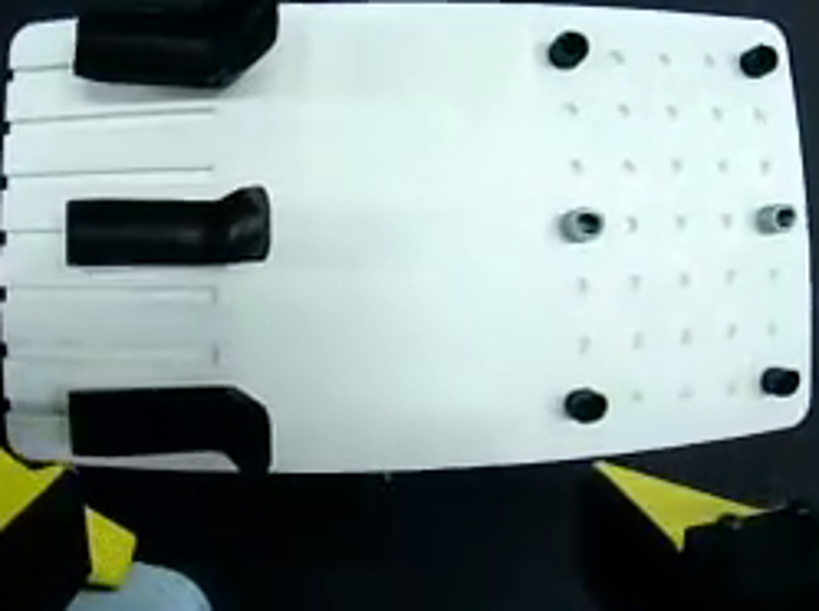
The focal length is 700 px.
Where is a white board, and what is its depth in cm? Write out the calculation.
Pixel: (419, 323)
Edges: (396, 3), (412, 469)
Span in the image = sqrt((412 - 396)^2 + (469 - 3)^2) = 466 px
Physical span: about 15.8 cm
Depth = focal length * physical span / span in the image = 700 * 15.8 / 466 = 23.7 cm
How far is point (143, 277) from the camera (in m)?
0.222
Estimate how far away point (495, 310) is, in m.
0.224
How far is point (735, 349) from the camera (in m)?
0.224
